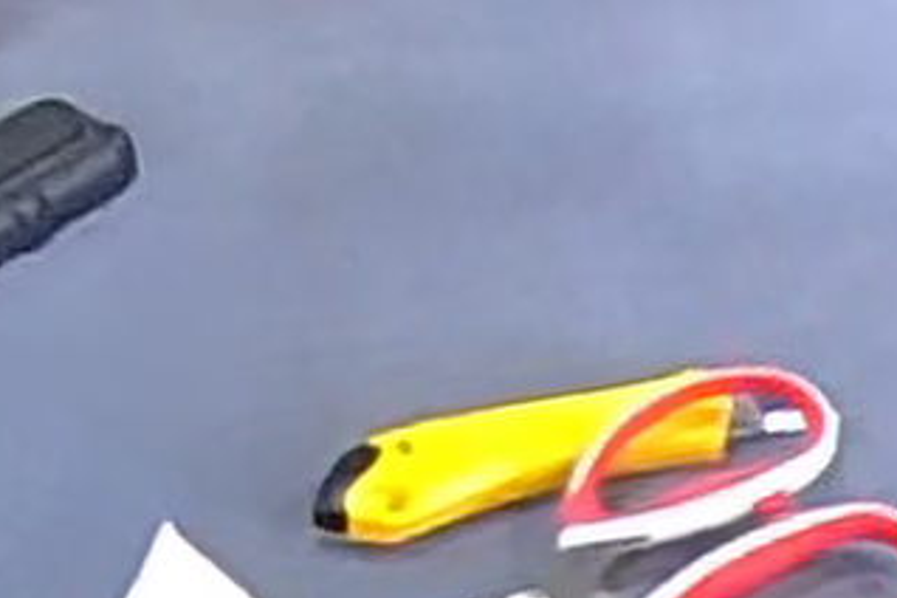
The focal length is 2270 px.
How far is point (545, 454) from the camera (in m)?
0.686
